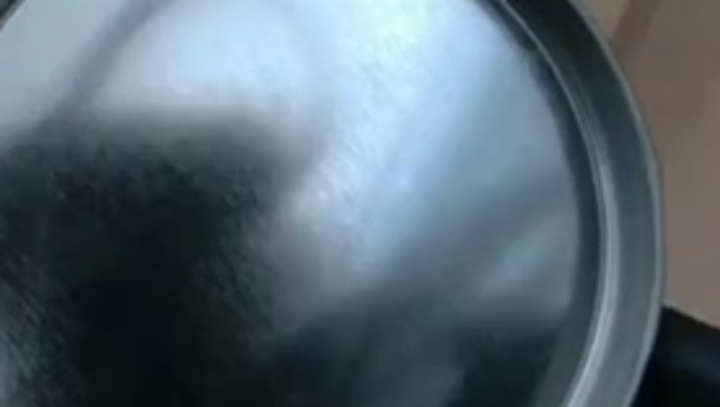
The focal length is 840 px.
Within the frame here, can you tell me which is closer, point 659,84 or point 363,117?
point 363,117

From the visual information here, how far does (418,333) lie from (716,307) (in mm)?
176

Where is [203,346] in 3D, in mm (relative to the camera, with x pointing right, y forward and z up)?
(-14, 75, -13)

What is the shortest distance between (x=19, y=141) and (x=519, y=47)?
48 mm

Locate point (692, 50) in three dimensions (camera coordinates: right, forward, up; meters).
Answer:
(0.084, 0.236, 0.040)

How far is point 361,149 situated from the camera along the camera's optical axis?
8.0cm

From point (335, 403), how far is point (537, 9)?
1.62 inches

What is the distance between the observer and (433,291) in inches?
3.12

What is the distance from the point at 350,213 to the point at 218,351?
0.017 m

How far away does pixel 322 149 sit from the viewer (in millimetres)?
79

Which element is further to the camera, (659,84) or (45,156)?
(659,84)

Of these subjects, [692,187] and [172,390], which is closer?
[172,390]

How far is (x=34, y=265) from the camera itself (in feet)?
0.242

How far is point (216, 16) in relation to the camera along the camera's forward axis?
7.9cm

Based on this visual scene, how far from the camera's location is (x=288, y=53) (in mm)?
80

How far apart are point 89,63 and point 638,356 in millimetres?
55

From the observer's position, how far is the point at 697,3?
23.7 centimetres

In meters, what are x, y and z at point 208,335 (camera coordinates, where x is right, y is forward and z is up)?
(-0.014, 0.076, -0.012)

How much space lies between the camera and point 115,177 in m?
0.076

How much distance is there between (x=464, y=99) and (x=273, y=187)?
0.020m

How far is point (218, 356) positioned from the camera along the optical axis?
0.076 m
